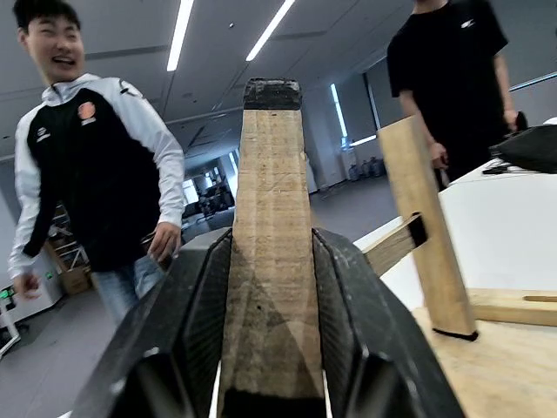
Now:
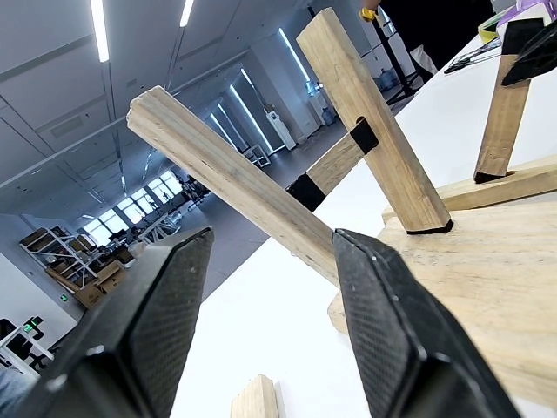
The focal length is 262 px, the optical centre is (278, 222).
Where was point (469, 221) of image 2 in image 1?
[494, 336]
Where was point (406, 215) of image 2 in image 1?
[435, 312]
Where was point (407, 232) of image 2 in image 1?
[433, 328]
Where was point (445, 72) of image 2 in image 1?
[482, 173]
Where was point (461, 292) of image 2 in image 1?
[480, 406]
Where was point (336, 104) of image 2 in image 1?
[396, 193]
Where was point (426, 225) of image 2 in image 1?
[453, 328]
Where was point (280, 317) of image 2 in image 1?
hidden
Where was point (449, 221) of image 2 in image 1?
[475, 331]
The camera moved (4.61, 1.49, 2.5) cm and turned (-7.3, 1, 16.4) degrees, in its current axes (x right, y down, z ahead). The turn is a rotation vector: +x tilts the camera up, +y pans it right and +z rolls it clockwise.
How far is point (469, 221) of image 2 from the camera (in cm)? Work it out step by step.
Same point in image 1: (494, 336)
Lens distortion: small
Corrected for the turn = (494, 336) rotated by (7.3, -1, -16.4) degrees = (498, 237)
Shift in x = 498 - 469 = 29 px
Pixels from centre = 498 - 278 = 220 px
Depth = (focal length * move right - pixels from centre * move ahead) / shift = (262 * 4.61 - 220 * 2.5) / 29 = (1207.82 - 550) / 29 = 657.82 / 29 = 22.7 cm
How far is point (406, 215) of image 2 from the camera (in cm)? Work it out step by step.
Same point in image 1: (435, 312)
Lens distortion: small
Corrected for the turn = (435, 312) rotated by (7.3, -1, -16.4) degrees = (439, 231)
Shift in x = 439 - 406 = 33 px
Pixels from centre = 439 - 278 = 161 px
Depth = (focal length * move right - pixels from centre * move ahead) / shift = (262 * 4.61 - 161 * 2.5) / 33 = (1207.82 - 402.5) / 33 = 805.32 / 33 = 24.4 cm
